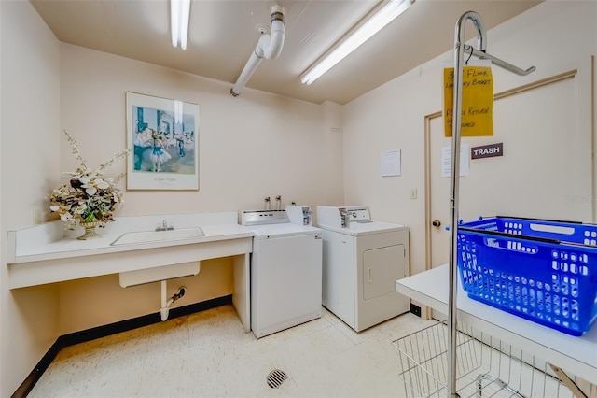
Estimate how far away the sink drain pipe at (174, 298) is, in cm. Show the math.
Opposite edges: (165, 281), (162, 321)
Actual size: about 36.6 cm
Size in the image = sqrt((165 - 162)^2 + (321 - 281)^2) = 40 px
Focal length: about 230 px
Depth = focal length * actual size / size in the image = 230 * 36.6 / 40 = 210.4 cm
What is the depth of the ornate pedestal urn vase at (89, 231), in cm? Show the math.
Opposite edges: (78, 236), (99, 236)
Actual size: about 16.8 cm
Size in the image = 99 - 78 = 21 px
Depth = focal length * actual size / size in the image = 230 * 16.8 / 21 = 184.0 cm
